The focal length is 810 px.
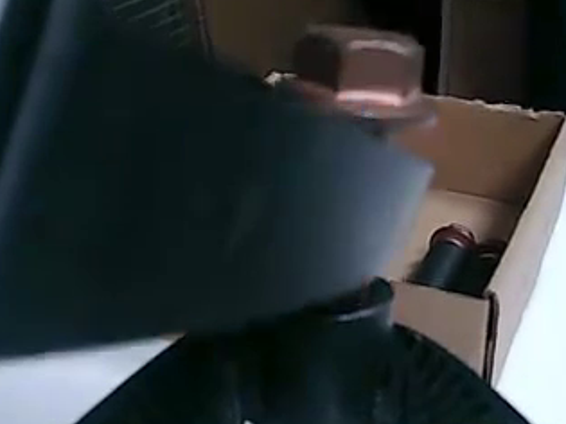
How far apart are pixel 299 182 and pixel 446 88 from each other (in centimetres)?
120.2

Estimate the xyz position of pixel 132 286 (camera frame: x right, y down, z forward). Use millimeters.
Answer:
(-12, 6, 65)

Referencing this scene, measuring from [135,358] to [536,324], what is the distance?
0.506 ft

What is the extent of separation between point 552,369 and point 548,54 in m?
0.74

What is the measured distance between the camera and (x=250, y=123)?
0.07 metres

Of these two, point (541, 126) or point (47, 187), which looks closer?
point (47, 187)

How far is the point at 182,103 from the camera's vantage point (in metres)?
0.06

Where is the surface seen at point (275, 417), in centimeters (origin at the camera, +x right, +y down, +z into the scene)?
(-0.1, 3.3, 12.9)

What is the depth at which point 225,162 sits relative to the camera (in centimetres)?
6.8

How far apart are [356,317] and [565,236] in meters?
0.27

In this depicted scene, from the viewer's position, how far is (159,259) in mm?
66

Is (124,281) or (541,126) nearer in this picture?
(124,281)

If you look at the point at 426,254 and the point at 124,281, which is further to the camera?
the point at 426,254

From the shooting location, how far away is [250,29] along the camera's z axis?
1.34m

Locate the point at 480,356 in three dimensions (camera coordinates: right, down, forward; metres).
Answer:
(0.066, 0.048, 0.266)

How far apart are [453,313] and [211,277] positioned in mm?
203

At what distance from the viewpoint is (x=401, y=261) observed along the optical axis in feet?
1.15

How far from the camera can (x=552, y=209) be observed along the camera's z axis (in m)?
0.34

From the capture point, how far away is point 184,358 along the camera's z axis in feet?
0.40

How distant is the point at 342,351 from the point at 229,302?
50 millimetres

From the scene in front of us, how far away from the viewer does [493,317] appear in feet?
0.85
